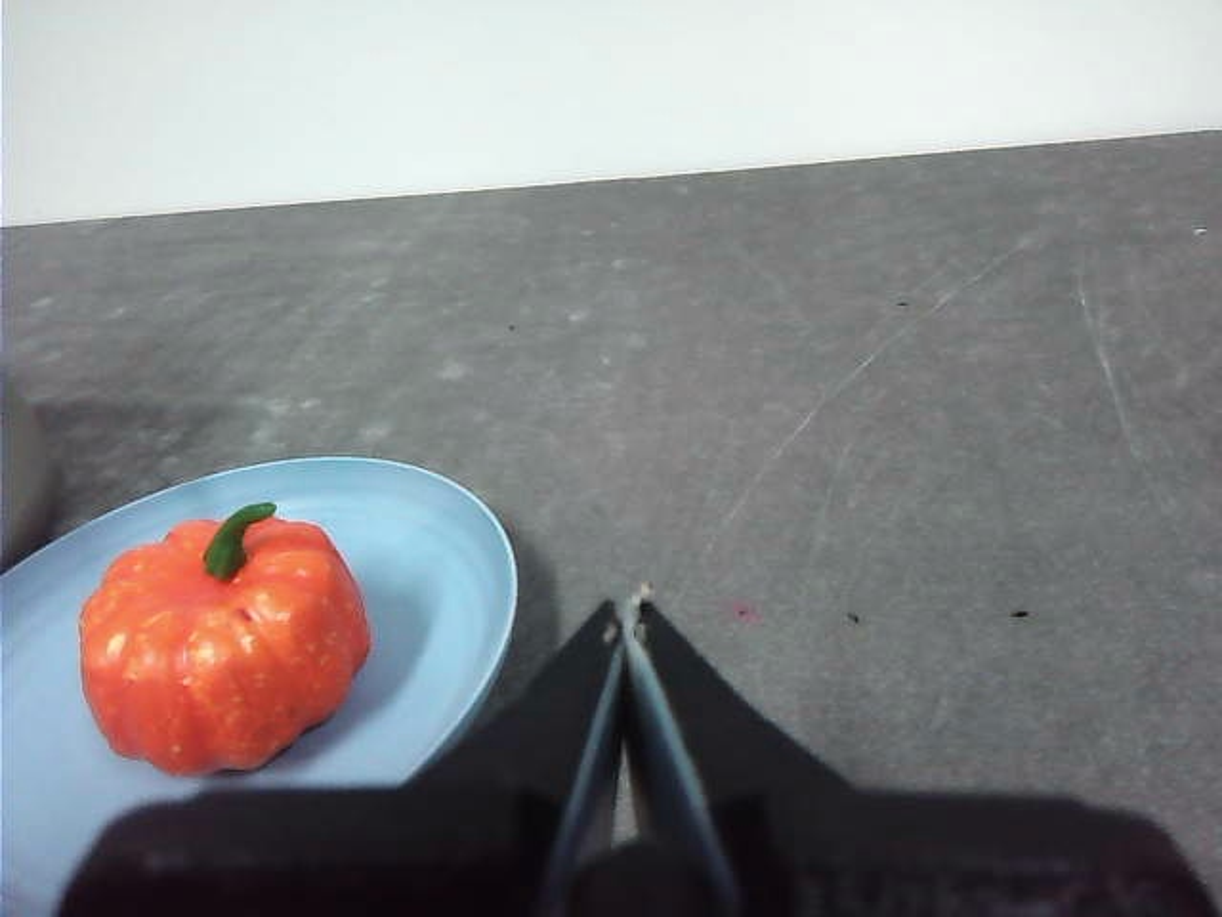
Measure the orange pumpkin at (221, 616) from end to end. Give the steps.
True size ~ 7.8 cm
Edges: (210, 520), (240, 770)
Size in pixels = sqrt((240 - 210)**2 + (770 - 520)**2) = 252 px
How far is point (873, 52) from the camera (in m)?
0.672
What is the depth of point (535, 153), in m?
0.742
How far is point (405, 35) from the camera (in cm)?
69.6
